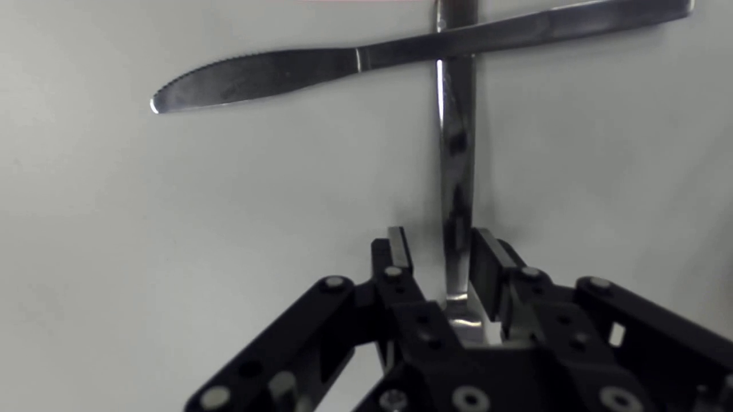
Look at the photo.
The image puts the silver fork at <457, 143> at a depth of 15.5 cm.
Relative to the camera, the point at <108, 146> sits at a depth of 17.6 cm.
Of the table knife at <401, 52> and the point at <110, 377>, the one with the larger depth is the point at <110, 377>.
